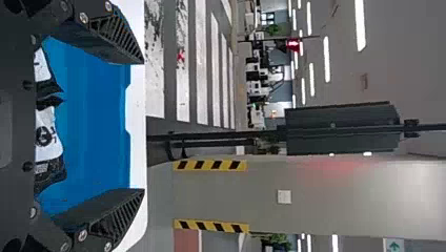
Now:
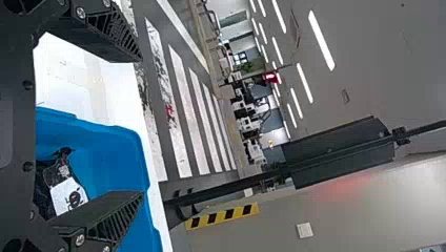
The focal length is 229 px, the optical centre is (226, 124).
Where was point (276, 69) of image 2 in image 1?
[301, 38]
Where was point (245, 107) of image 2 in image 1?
[259, 71]
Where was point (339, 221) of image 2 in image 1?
[319, 196]
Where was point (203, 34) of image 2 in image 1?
out of view
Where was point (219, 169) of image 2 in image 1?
[217, 123]
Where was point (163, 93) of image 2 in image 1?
[178, 30]
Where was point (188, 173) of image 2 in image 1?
[186, 118]
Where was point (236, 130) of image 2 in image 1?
[243, 91]
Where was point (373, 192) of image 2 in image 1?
[361, 179]
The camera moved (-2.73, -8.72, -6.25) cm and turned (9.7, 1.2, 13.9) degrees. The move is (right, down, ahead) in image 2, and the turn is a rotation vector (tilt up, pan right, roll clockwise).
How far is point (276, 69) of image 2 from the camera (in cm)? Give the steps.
In image 1: (301, 38)
Lens distortion: small
Corrected for the turn = (301, 38) rotated by (-9.7, -1.2, -13.9) degrees = (275, 66)
Parallax in y = 66 - 69 = -3 px, too small to triangulate
Depth ~ 718.5 cm
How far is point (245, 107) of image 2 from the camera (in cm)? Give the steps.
In image 1: (259, 71)
Lens distortion: small
Corrected for the turn = (259, 71) rotated by (-9.7, -1.2, -13.9) degrees = (245, 105)
Parallax in y = 105 - 107 = -2 px, too small to triangulate
Depth ~ 770.6 cm
